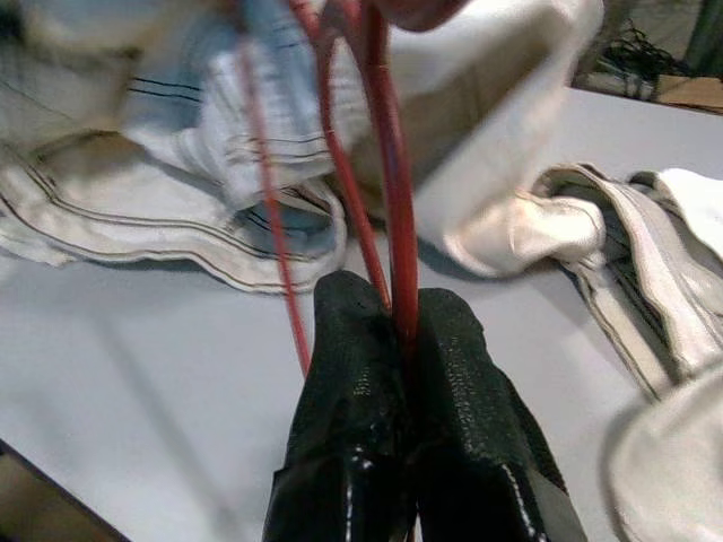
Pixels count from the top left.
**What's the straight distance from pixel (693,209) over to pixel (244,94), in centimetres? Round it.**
27

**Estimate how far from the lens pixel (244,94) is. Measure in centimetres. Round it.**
23

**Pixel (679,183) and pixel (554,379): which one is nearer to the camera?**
pixel (554,379)

